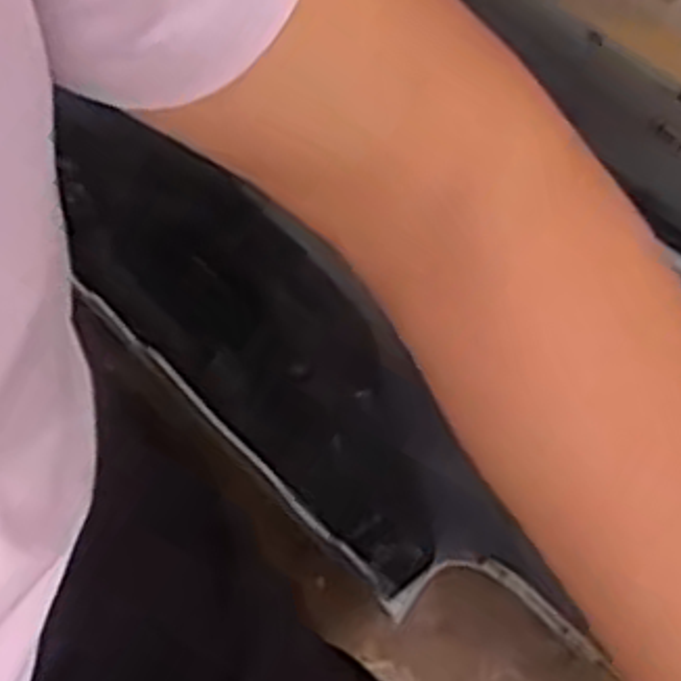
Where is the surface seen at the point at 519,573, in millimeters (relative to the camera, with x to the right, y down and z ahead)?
(176, 226, 1229)

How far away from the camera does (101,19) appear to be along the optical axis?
21.1cm

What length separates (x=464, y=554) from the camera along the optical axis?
1251 mm

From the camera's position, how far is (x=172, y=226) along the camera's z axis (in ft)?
4.623

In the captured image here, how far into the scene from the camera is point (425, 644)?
4.410ft

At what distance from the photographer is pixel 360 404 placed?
1.351 metres

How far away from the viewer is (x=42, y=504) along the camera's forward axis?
388 mm

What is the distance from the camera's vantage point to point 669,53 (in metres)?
1.566

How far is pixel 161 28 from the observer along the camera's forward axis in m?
0.216

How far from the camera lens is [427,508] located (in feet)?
4.198
